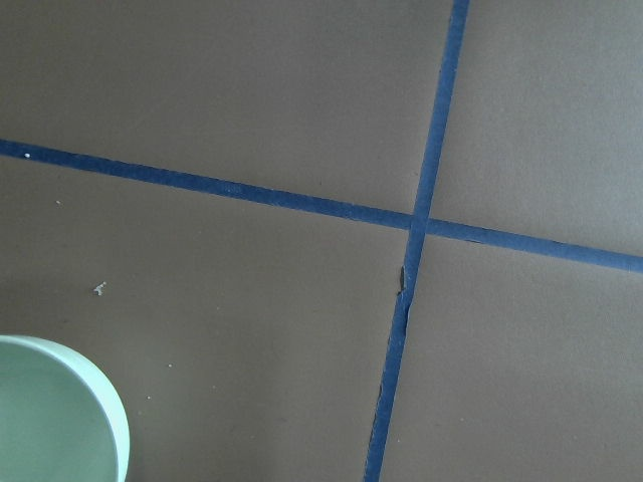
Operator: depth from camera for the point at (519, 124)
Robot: The point at (519, 124) sits about 292 millimetres away.
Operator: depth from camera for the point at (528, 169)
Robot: The point at (528, 169) sits about 292 millimetres away.
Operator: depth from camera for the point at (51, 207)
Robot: The point at (51, 207) sits about 291 millimetres away.
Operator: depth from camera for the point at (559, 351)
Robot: The point at (559, 351) sits about 295 millimetres away.
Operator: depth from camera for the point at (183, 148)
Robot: The point at (183, 148) sits about 291 millimetres away.
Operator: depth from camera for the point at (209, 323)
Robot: The point at (209, 323) sits about 293 millimetres away.
